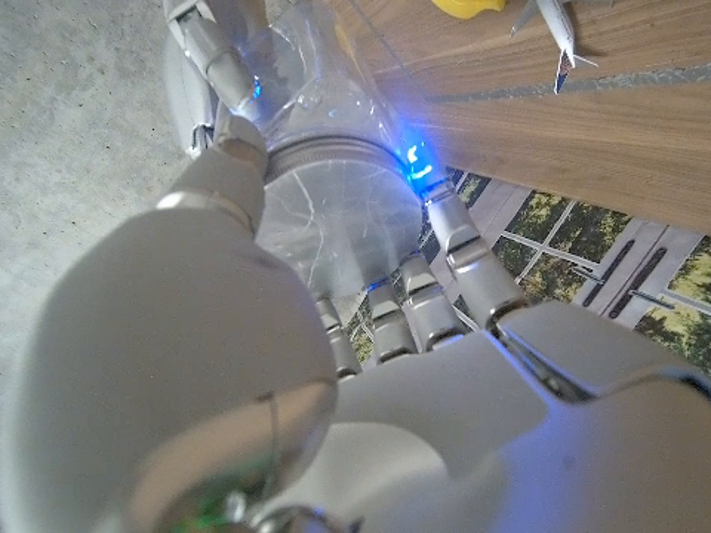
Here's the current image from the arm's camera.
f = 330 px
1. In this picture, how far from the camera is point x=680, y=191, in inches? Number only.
15.5
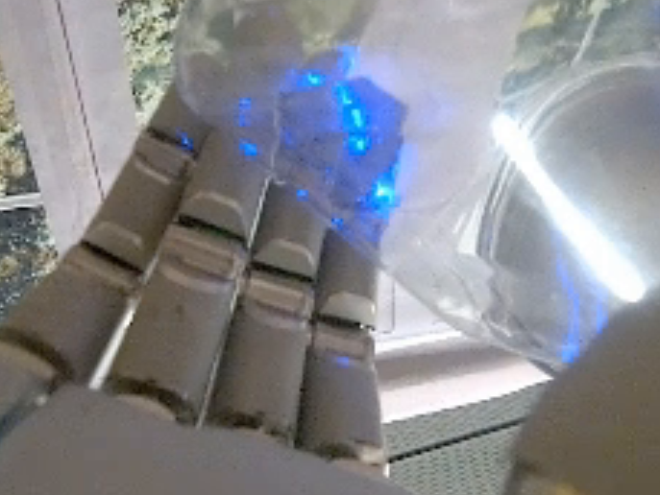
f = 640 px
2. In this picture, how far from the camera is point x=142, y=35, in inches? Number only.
22.7
